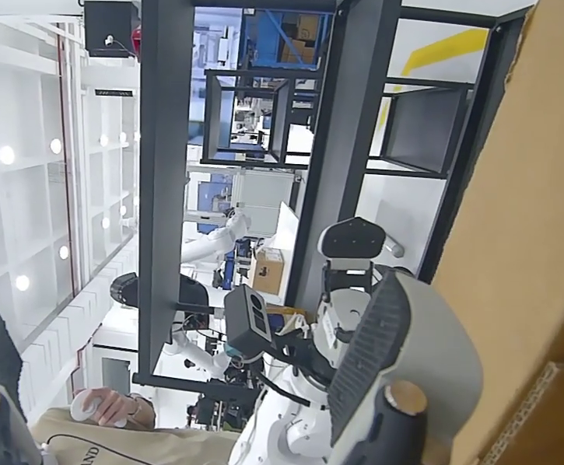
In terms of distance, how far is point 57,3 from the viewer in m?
3.03

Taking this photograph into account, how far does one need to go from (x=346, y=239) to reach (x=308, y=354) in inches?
4.65

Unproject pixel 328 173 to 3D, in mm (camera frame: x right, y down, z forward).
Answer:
(88, -108, 803)

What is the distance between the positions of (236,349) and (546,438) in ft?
0.77

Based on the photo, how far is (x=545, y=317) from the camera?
15.9 centimetres

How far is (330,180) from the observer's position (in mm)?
794

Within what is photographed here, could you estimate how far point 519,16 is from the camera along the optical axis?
84.1 cm

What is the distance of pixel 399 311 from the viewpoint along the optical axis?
0.291 feet

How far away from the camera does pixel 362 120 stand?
0.63 meters

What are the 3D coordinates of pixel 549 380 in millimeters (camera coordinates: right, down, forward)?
(103, 58, 161)

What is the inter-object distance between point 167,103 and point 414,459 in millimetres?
689

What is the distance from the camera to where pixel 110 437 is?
0.83m

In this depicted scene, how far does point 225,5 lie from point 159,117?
1.239 ft

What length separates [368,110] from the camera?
623 millimetres

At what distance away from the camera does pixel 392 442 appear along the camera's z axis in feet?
0.23

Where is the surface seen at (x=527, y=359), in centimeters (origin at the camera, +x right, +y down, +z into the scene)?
(9.6, 5.2, 16.5)
